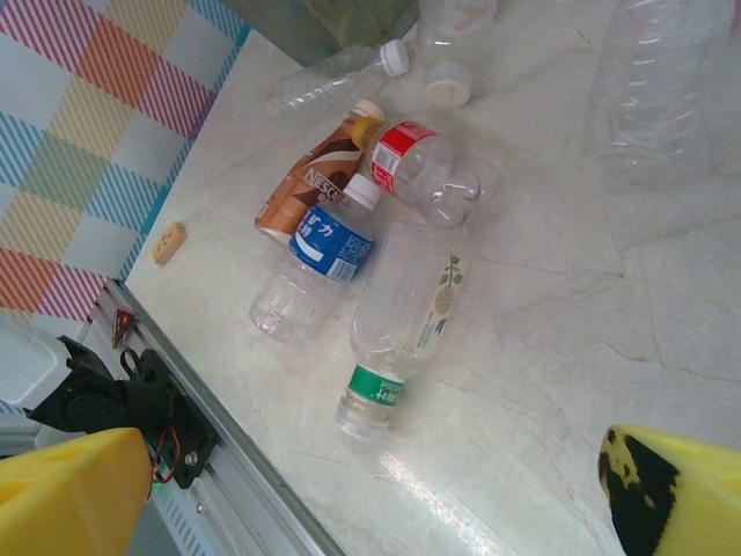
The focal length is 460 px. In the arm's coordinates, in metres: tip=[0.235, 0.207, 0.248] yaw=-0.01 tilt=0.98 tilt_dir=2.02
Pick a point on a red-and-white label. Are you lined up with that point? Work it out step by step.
Red-and-white label: pixel (405, 133)
Going straight down, the gripper lands at: (588, 455)
Error right in the image ~ -0.079 m
Error up in the image ~ 0.238 m
Image right, in the arm's axes = (cos(yaw), sin(yaw)) = (cos(-0.01), sin(-0.01)) = (1.000, -0.010)
Image up, in the arm's axes = (-sin(yaw), cos(yaw)) = (0.010, 1.000)
Move = error right * image right + error up * image up = -0.079 * (1.000, -0.010) + 0.238 * (0.010, 1.000) = (-0.077, 0.239) m
Target = tip + move = (0.235, 0.207) + (-0.077, 0.239) = (0.158, 0.446) m
Distance to move = sqrt((-0.077)**2 + 0.239**2) = 0.251 m
Lined up (within 0.02 m)? 0.251 >= 0.02, so no
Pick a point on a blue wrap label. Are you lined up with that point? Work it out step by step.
Blue wrap label: pixel (328, 246)
Going straight down, the gripper lands at: (588, 455)
Error right in the image ~ -0.162 m
Error up in the image ~ 0.166 m
Image right, in the arm's axes = (cos(yaw), sin(yaw)) = (cos(-0.01), sin(-0.01)) = (1.000, -0.010)
Image up, in the arm's axes = (-sin(yaw), cos(yaw)) = (0.010, 1.000)
Move = error right * image right + error up * image up = -0.162 * (1.000, -0.010) + 0.166 * (0.010, 1.000) = (-0.160, 0.168) m
Target = tip + move = (0.235, 0.207) + (-0.160, 0.168) = (0.075, 0.375) m
Distance to move = sqrt((-0.160)**2 + 0.168**2) = 0.232 m
Lined up (within 0.02 m)? 0.232 >= 0.02, so no
